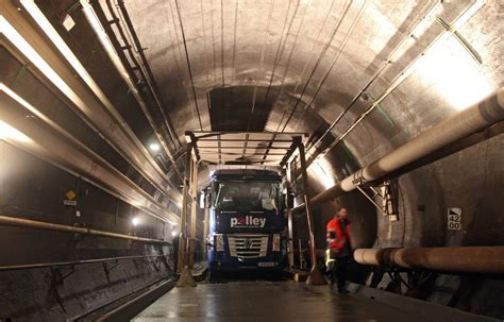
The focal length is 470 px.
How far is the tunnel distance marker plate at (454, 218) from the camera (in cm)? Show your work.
Opposite edges: (454, 207), (454, 230)
Actual size ≈ 37.6 cm
Size in pixels = 230 − 207 = 23 px
Depth = focal length × actual size / size in pixels = 470 × 37.6 / 23 = 768.3 cm
